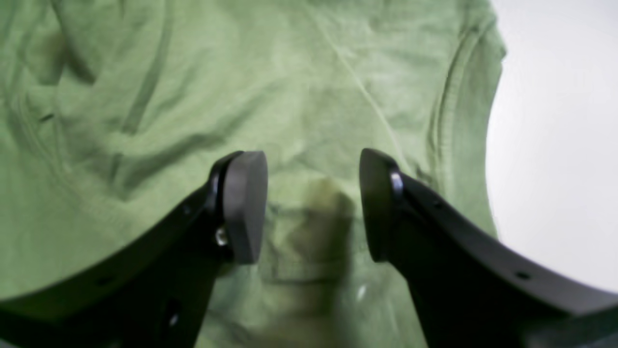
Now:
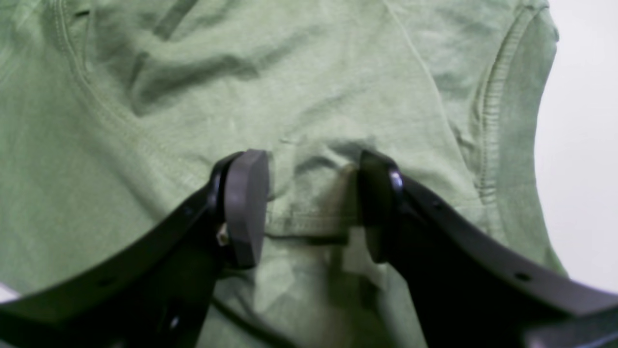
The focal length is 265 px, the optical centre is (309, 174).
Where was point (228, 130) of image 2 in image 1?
out of view
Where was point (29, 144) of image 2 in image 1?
out of view
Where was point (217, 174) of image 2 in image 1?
on the gripper
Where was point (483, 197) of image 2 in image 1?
out of view
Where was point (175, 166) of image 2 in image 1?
out of view
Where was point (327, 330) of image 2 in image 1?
out of view
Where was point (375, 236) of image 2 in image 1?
on the gripper
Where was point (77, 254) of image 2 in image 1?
out of view
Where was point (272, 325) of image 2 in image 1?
out of view
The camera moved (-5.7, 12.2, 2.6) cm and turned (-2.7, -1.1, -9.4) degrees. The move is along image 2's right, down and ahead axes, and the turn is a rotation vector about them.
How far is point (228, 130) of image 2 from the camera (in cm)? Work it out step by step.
Same point in image 1: out of view, so can't triangulate
Depth ~ 11.8 cm
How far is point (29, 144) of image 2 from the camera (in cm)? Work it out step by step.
Same point in image 1: out of view, so can't triangulate
Depth ~ 11.8 cm
